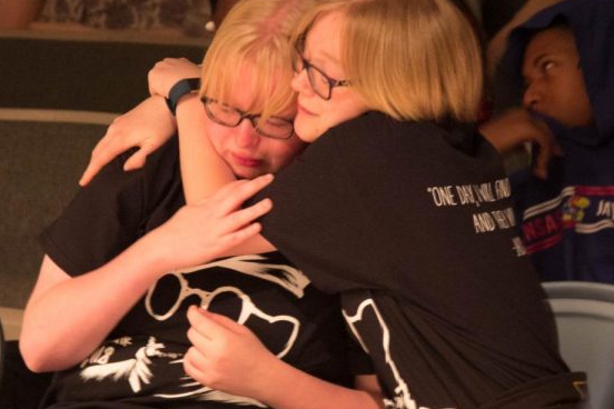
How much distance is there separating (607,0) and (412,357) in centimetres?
190

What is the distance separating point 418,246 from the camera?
340cm

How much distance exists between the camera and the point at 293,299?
3.82m

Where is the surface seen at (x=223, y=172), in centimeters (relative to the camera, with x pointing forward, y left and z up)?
(388, 12, 4)

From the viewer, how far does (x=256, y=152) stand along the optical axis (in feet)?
13.0

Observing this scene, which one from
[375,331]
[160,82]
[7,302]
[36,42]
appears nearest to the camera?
[375,331]

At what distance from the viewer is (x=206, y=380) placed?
3.54 m

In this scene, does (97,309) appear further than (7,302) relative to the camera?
No

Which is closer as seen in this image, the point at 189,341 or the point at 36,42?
the point at 189,341

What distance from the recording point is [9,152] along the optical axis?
20.3 feet

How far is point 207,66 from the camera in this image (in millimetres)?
3948

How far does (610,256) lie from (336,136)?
1401mm

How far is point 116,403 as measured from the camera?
3.87 meters

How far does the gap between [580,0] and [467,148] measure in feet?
5.08

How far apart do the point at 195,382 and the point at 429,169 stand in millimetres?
516

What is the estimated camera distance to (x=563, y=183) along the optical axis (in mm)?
5021

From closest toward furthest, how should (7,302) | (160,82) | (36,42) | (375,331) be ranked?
(375,331), (160,82), (7,302), (36,42)

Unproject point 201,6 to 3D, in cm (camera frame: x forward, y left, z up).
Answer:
(775, 29, 55)

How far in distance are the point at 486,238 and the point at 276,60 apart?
514 millimetres

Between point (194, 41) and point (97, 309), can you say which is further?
point (194, 41)

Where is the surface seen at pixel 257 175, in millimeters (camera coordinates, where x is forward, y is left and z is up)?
(4036, 71, 42)

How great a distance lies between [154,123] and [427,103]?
668mm

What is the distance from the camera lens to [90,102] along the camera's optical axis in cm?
707
